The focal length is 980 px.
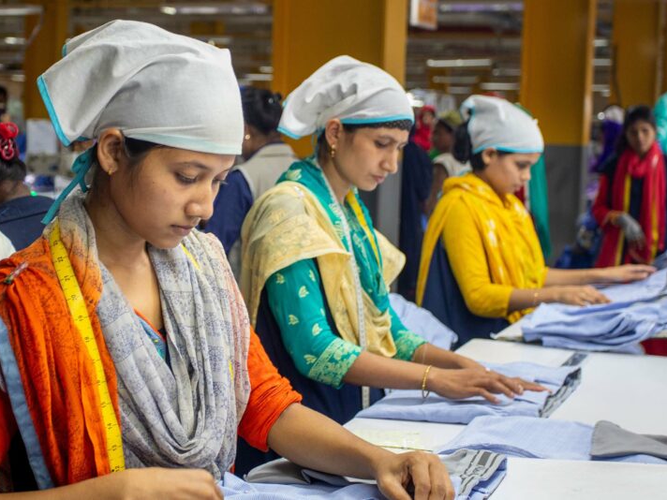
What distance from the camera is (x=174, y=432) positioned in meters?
1.38

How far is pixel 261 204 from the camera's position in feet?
8.02

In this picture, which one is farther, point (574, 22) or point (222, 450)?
point (574, 22)

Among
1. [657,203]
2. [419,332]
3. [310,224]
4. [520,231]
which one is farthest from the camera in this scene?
[657,203]

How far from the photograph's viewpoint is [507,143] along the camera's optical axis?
3.52 m

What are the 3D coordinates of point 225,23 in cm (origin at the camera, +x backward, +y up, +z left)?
(-1961, 451, 216)

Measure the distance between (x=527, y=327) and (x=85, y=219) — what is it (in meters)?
1.79

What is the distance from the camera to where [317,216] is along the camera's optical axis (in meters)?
2.42

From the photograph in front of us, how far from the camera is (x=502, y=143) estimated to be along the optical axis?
139 inches

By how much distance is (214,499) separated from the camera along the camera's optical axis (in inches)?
50.7

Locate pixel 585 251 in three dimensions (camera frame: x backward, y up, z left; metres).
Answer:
(-6.31, -0.01, -1.62)

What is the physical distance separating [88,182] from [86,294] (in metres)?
0.22

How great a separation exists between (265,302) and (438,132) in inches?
256

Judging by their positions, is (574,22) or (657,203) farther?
(574,22)

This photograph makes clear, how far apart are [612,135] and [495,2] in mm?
5471

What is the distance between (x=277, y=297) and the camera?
228 centimetres

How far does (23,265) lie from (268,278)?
1.01m

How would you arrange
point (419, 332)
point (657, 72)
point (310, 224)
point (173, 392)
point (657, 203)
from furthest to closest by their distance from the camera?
point (657, 72) > point (657, 203) > point (419, 332) > point (310, 224) > point (173, 392)

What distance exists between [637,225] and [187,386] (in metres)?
4.77

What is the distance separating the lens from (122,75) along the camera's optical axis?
1355mm

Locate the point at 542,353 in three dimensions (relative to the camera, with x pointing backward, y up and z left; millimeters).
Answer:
(-2815, -296, -599)

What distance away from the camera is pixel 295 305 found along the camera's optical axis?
7.38 feet

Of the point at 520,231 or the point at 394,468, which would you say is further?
the point at 520,231
